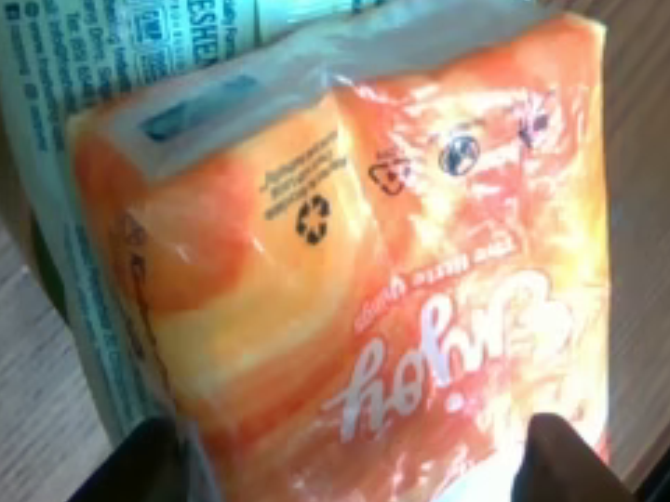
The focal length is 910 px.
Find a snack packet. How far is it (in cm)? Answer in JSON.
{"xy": [341, 188], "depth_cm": 8.7}
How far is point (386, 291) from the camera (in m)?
0.094
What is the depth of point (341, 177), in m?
0.087
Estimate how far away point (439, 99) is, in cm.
8.9
